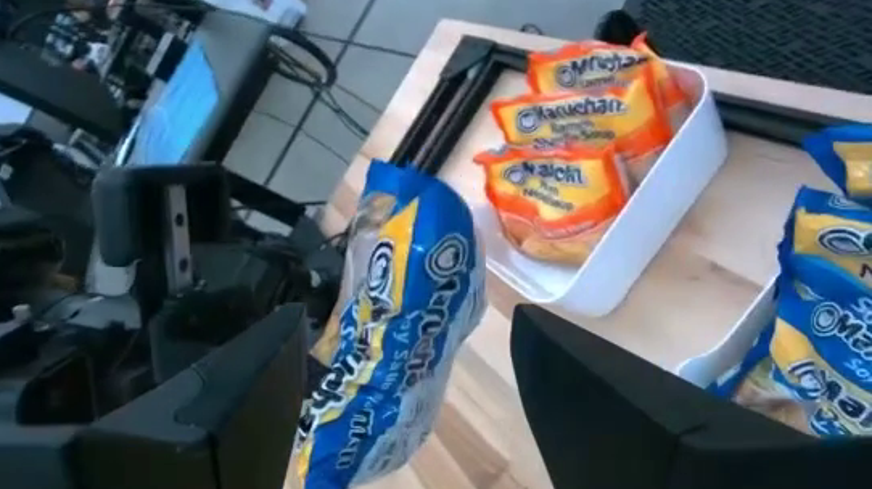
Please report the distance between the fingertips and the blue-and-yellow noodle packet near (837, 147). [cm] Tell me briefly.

The blue-and-yellow noodle packet near (837, 147) is 28.6 centimetres away.

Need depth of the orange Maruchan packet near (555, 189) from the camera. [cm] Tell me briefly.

Roughly 40.2 centimetres.

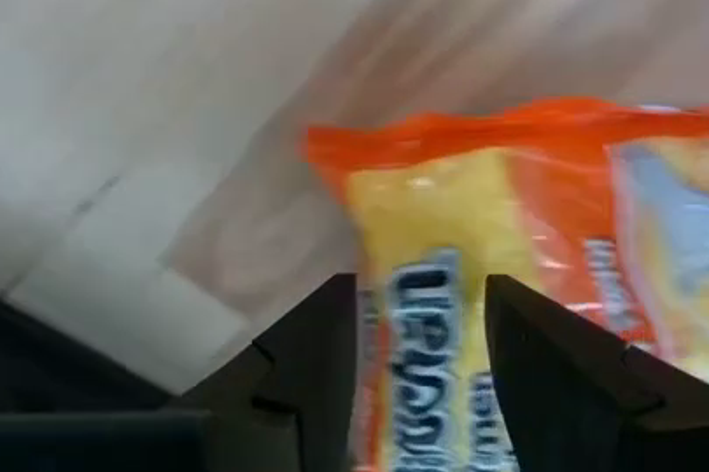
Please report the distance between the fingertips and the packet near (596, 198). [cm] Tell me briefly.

The packet near (596, 198) is 4.1 centimetres away.

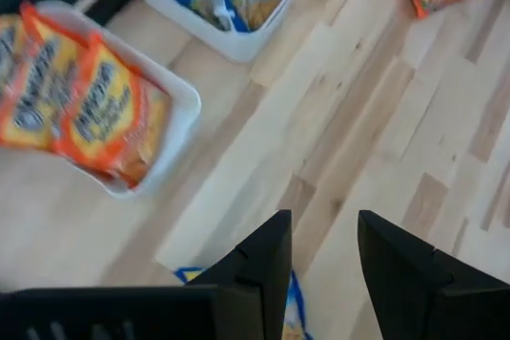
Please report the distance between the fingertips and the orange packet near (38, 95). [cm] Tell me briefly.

The orange packet near (38, 95) is 32.6 centimetres away.

